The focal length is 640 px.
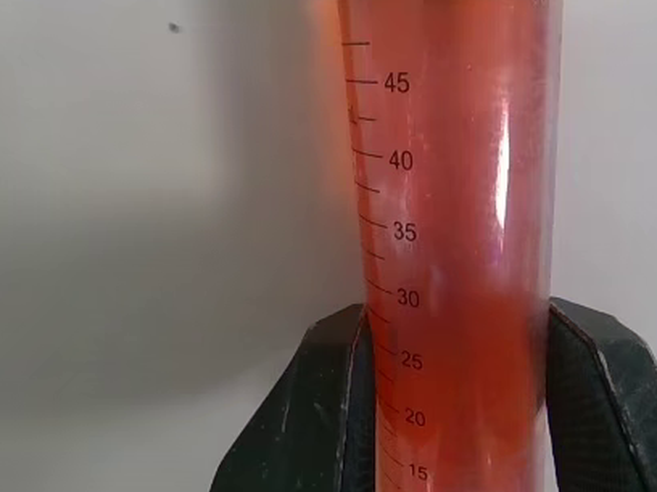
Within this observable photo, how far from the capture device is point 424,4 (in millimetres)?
73

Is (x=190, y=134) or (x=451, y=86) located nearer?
(x=451, y=86)

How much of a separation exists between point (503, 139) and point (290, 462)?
0.152 ft

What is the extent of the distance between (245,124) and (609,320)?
0.198 feet

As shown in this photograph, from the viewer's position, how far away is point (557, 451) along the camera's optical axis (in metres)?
0.091

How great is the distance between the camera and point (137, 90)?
9.5 centimetres

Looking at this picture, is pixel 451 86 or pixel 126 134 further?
pixel 126 134

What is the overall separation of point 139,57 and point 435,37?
0.043m

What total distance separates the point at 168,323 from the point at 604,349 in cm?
6.6

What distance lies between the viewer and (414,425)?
9.6 cm

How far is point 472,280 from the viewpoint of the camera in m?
0.084

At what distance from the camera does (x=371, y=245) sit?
3.62 inches

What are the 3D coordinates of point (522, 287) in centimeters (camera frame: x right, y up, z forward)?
(2.7, -0.6, 8.7)

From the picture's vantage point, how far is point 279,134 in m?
0.097

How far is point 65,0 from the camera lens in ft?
0.298

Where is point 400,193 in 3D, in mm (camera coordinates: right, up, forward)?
(10, 7, 84)

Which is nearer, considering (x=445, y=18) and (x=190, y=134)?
(x=445, y=18)

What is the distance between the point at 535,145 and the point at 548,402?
42 millimetres

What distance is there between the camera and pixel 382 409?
101mm

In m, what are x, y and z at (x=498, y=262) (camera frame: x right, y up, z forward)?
(0.023, -0.002, 0.084)

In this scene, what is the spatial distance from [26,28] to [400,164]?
0.054 meters
